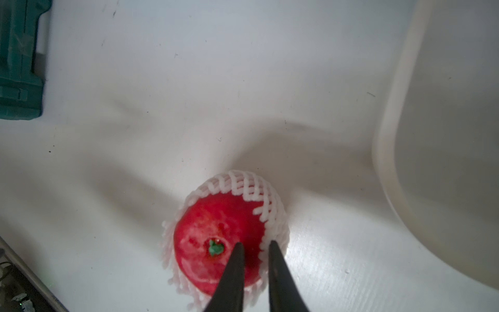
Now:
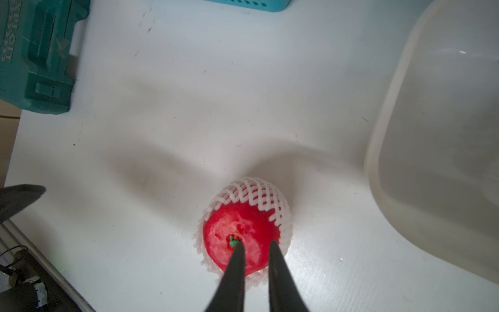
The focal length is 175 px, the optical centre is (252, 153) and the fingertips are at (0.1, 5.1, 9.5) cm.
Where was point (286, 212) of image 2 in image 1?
[277, 208]
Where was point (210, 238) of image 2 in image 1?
[183, 245]
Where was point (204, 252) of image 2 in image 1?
[174, 267]
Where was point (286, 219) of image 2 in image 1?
[277, 216]
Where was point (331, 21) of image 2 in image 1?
out of view
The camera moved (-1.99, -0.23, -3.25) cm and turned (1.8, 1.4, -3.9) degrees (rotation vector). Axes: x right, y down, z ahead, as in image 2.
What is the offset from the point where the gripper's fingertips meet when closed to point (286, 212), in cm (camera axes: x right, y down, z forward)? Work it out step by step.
Same point in image 1: (277, 208)
Lens distortion: small
With the camera's turn undone = (277, 208) rotated by (-1.8, -1.4, 3.9) degrees = (269, 215)
Shift in x = 269 - 286 = -17 px
Pixels from centre = 269 - 252 = 17 px
Depth = (focal length * move right - pixels from centre * move ahead) / shift = (175 * (-1.99) - 17 * (-3.25)) / (-17) = (-348.25 - (-55.25)) / (-17) = -293 / (-17) = 17.2 cm
Right of the camera: about 3.3 cm
Down from the camera: about 5.4 cm
Offset = (right, down, depth) - fingertips = (3.3, 5.4, 17.2) - (0.1, 5.1, 9.5) = (3.2, 0.3, 7.7) cm
Between the fingers? no
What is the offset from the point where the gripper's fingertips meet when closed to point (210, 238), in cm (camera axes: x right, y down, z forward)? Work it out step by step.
Same point in image 1: (183, 245)
Lens distortion: small
With the camera's turn undone = (183, 245) rotated by (-1.8, -1.4, 3.9) degrees = (170, 248)
Shift in x = 170 - 210 = -40 px
Pixels from centre = 170 - 252 = -82 px
Depth = (focal length * move right - pixels from centre * move ahead) / shift = (175 * (-1.99) - (-82) * (-3.25)) / (-40) = (-348.25 - 266.5) / (-40) = -614.75 / (-40) = 15.4 cm
Right of the camera: about -3.7 cm
Down from the camera: about 6.9 cm
Offset = (right, down, depth) - fingertips = (-3.7, 6.9, 15.4) - (0.1, 5.1, 9.5) = (-3.8, 1.8, 5.9) cm
Between the fingers? no
